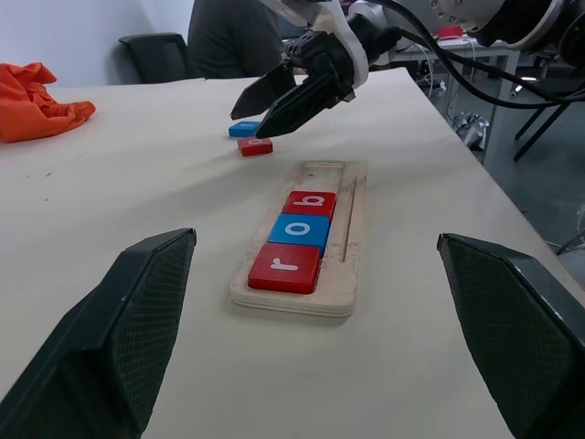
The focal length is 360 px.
1. I'm trying to tell which is farther from the camera, the blue block near <244, 129> or the point at <374, 426>. Answer in JSON.
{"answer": "blue block near <244, 129>"}
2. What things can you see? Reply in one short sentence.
I can see red and blue blocks, a wooden tray, an orange cloth, another robot arm and a black chair on or around a pale table.
3. Let me check the distance from the point at <549, 416> to the point at <345, 74>. I need it in mm. Answer in JSON.
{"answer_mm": 259}
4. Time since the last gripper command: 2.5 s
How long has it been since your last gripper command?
2.5 seconds
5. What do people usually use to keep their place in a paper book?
A bookmark
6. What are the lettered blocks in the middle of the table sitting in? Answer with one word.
Tray
7. How far is the blue block near <244, 129> located from the point at <374, 426>? I need it in mm. Answer in JSON.
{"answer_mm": 300}
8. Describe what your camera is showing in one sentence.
A second robot arm reaches over a pale table towards two small blocks, while a wooden tray in front of me holds a row of lettered blocks.
